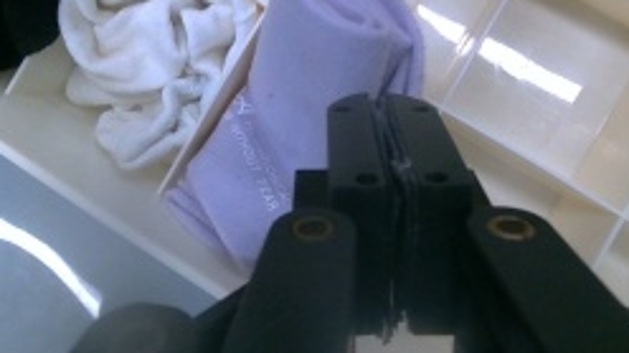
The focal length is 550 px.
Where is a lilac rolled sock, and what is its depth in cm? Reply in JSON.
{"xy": [325, 69], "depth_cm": 11.9}
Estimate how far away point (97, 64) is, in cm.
16.5
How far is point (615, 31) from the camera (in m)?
0.196
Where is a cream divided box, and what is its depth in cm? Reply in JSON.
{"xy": [556, 57], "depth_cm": 19.8}
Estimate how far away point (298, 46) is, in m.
0.119
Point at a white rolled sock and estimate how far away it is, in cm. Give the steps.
Position in the image: (138, 49)
Edges: (61, 1), (214, 95)
Size in pixels = sqrt((214 - 61)^2 + (95 - 1)^2) = 180 px
Real size ≈ 5.0 cm
Distance = focal length * real size / size in pixels = 550 * 5.0 / 180 = 15.3 cm
